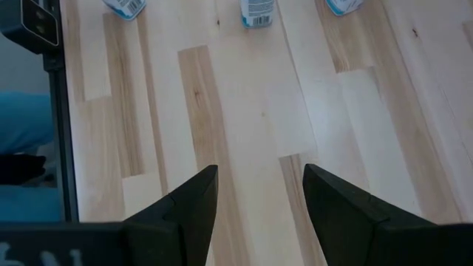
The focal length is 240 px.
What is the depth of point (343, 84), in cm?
27.1
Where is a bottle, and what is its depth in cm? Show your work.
Location: (259, 13)
Endpoints: (242, 14), (273, 14)
Apparent size = 273 - 242 = 31 px
Real size ≈ 3.5 cm
Distance from the camera = focal length * real size / apparent size = 240 * 3.5 / 31 = 27.1 cm
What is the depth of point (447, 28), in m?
0.28
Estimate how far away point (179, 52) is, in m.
0.29
